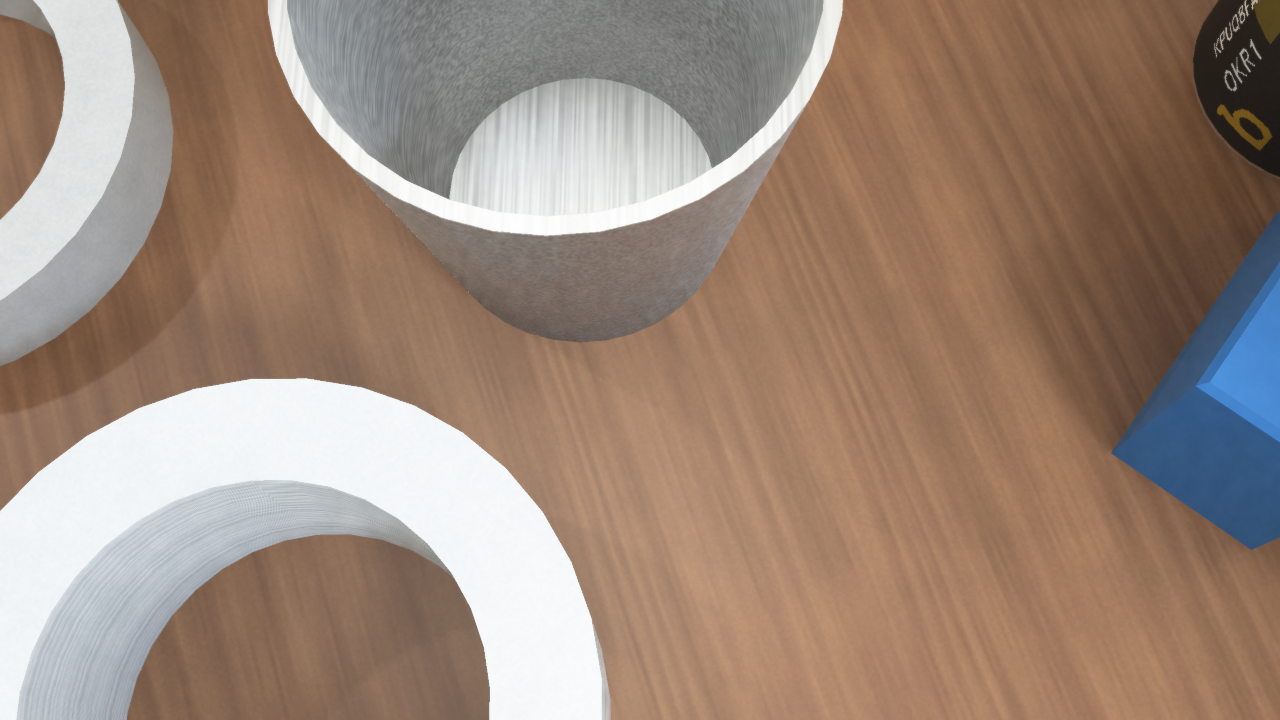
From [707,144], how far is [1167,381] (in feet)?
0.347

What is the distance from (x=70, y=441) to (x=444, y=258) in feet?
0.321

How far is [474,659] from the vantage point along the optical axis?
27.2 centimetres

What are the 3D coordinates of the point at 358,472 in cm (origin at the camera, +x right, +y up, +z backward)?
(-4.7, -1.9, -23.4)

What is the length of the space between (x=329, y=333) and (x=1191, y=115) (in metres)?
0.194

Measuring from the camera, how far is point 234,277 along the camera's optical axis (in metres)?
0.297

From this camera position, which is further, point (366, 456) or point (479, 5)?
point (479, 5)

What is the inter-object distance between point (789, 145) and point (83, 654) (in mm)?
175

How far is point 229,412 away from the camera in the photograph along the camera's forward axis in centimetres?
23.8

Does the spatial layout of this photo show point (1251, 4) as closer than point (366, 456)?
No

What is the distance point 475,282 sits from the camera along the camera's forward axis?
255mm

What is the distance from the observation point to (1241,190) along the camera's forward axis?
0.987ft

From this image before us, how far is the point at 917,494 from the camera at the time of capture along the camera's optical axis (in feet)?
0.922

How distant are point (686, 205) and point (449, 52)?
0.095 meters

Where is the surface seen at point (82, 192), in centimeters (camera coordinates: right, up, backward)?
(-11.1, 3.3, -27.8)

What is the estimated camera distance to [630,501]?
0.281 metres

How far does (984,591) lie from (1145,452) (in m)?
0.041

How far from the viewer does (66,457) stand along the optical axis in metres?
0.236

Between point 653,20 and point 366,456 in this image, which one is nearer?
point 366,456

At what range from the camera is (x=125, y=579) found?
0.246 meters

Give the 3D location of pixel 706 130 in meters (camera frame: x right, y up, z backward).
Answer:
(0.014, 0.049, -0.296)
